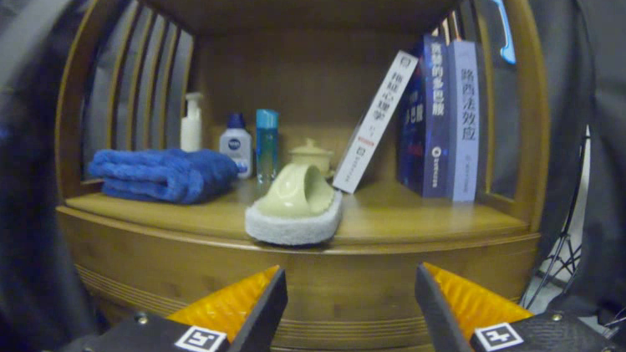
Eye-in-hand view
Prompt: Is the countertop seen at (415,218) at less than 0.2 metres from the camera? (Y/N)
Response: N.

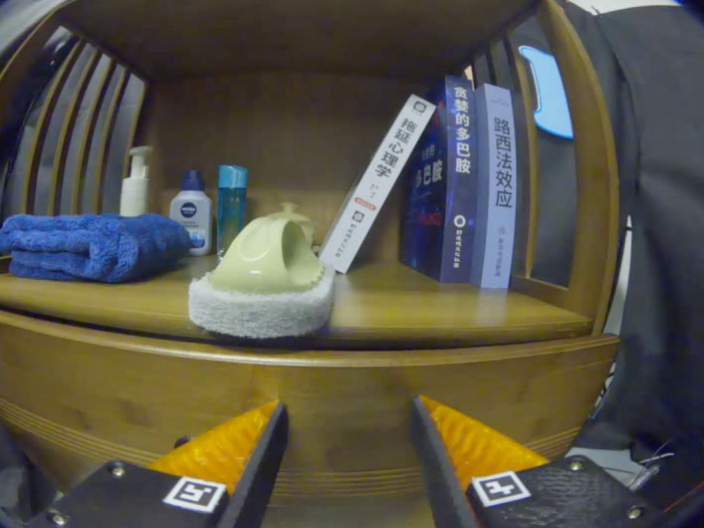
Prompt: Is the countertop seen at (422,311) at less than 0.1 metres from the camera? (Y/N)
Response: N.

